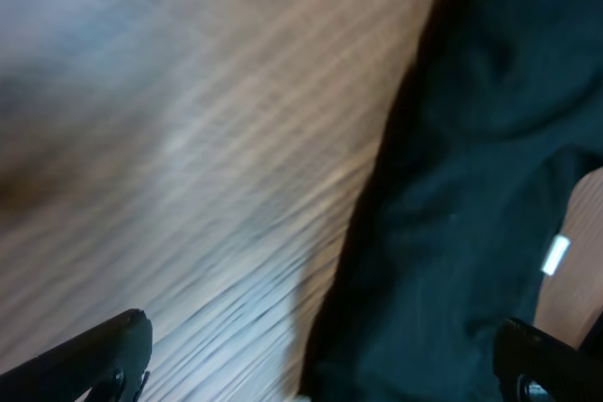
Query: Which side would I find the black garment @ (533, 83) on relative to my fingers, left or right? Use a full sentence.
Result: The side of the gripper that the black garment @ (533, 83) is on is the right.
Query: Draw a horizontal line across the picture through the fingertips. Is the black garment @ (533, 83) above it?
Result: Yes.
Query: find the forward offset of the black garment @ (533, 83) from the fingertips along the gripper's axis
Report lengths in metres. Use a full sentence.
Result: Projected onto the approach axis, the distance from the fingertips to the black garment @ (533, 83) comes to 0.118 metres.
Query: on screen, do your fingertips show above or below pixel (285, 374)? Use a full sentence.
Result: The fingertips appear above pixel (285, 374) in the frame.
